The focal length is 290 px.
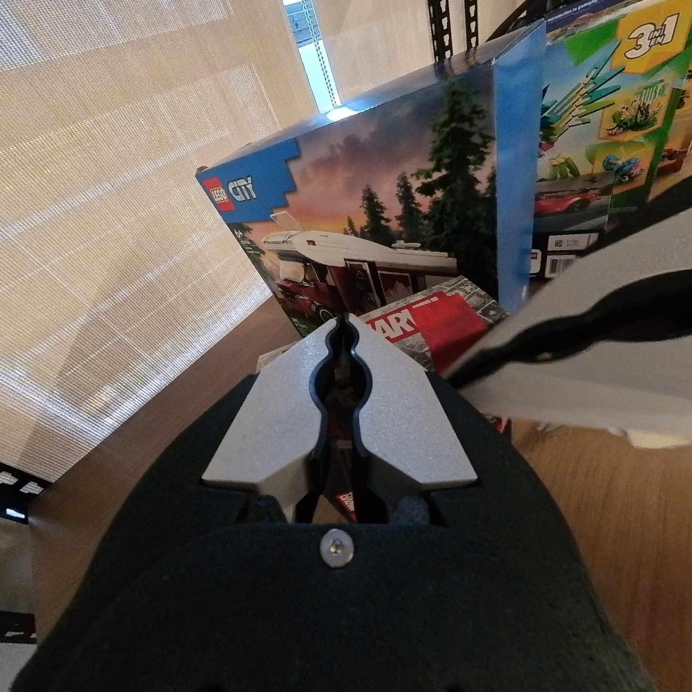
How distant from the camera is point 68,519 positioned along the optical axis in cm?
31.6

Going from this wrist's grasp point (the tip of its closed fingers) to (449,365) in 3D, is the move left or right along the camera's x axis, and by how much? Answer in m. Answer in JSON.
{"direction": "right", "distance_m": 0.044}

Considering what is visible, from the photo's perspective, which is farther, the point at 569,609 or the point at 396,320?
the point at 396,320

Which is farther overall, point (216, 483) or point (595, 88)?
point (595, 88)

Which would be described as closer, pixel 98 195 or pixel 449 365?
pixel 449 365

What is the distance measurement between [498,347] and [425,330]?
3.7 centimetres

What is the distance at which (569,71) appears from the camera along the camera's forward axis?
0.304 m

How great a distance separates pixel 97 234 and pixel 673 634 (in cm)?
56.7

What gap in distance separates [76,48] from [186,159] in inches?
4.97

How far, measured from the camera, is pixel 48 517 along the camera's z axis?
329 mm

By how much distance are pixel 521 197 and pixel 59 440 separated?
0.545m

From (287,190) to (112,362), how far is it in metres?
0.347

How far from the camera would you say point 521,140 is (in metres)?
0.150

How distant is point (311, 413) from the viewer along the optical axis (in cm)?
8.2

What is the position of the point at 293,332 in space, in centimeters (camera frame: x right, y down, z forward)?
(-7.7, -1.9, 42.9)

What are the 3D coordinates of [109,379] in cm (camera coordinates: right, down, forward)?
(-31.7, 4.5, 39.0)

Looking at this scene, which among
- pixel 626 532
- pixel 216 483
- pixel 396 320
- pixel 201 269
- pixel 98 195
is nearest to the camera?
pixel 216 483

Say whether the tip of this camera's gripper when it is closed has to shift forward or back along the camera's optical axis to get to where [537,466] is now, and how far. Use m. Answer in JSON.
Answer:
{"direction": "forward", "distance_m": 0.050}

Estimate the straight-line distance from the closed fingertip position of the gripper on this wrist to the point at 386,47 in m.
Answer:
0.790

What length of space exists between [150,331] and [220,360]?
0.330 ft

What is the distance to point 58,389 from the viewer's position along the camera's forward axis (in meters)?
0.354

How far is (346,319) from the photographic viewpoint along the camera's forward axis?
0.423 ft

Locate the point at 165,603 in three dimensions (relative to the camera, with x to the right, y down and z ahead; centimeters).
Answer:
(-2.7, 3.9, 4.4)

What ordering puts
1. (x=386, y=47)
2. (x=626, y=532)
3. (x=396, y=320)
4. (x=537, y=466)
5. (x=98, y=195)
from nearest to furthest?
(x=396, y=320)
(x=626, y=532)
(x=537, y=466)
(x=98, y=195)
(x=386, y=47)

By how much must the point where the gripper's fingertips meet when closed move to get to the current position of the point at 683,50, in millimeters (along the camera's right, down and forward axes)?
(303, -250, 107)

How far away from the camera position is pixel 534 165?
0.589 feet

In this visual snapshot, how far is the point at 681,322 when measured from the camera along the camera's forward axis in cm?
8.6
